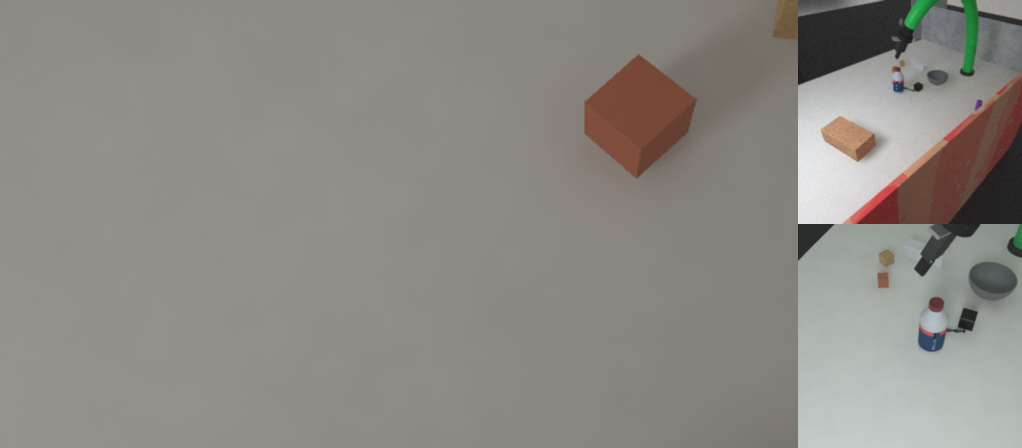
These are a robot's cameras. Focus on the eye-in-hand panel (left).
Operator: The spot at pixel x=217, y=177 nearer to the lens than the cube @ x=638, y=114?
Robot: No
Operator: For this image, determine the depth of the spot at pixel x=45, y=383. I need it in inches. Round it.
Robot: ~15 inches
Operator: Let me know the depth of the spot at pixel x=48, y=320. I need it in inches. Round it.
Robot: ~15 inches
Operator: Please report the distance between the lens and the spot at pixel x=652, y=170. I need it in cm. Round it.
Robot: ~35 centimetres
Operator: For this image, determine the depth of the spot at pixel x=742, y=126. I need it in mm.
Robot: ~349 millimetres
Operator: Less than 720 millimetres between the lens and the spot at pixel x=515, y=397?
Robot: Yes
